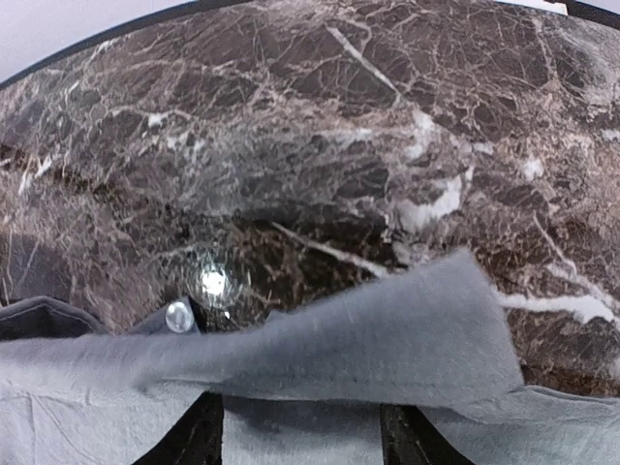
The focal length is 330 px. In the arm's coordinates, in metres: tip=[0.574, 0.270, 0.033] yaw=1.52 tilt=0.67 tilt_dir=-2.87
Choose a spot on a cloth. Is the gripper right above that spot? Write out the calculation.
Cloth: at (420, 336)
Going straight down, the gripper lands at: (307, 395)
Error right in the picture ≈ 0.036 m
Error up in the picture ≈ 0.020 m
Picture right, in the arm's axes = (cos(yaw), sin(yaw)) = (cos(1.52), sin(1.52)) = (0.051, 0.999)
Picture up, in the arm's axes = (-sin(yaw), cos(yaw)) = (-0.999, 0.051)
Move = error right × picture right + error up × picture up = 0.036 × (0.051, 0.999) + 0.020 × (-0.999, 0.051) = (-0.018, 0.037) m
Goal = tip + move = (0.574, 0.270) + (-0.018, 0.037) = (0.556, 0.307) m
Length of the move = √((-0.018)² + 0.037²) = 0.041 m
Lined up (within 0.02 m)? 0.041 ≥ 0.02, so no
